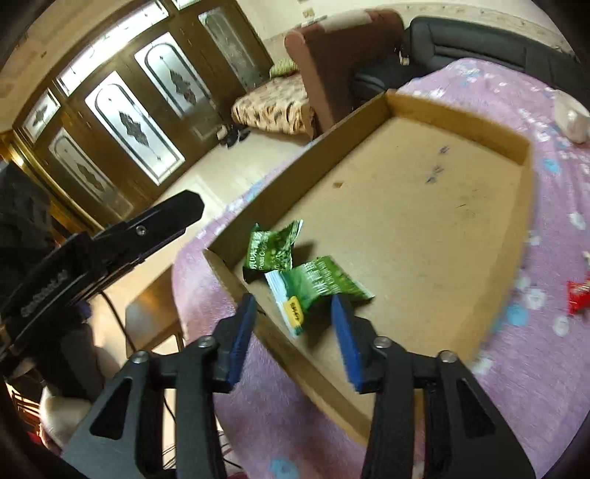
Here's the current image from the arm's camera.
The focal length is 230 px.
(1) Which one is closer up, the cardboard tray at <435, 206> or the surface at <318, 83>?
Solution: The cardboard tray at <435, 206>
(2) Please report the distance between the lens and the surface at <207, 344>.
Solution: About 7.1 cm
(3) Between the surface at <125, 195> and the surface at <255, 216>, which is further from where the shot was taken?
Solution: The surface at <125, 195>
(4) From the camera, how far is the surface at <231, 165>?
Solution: About 207.6 cm
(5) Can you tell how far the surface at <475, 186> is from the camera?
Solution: About 15.6 cm
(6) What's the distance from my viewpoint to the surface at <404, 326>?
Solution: About 12.9 cm
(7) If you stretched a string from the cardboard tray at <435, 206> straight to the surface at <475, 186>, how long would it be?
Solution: About 5.4 cm
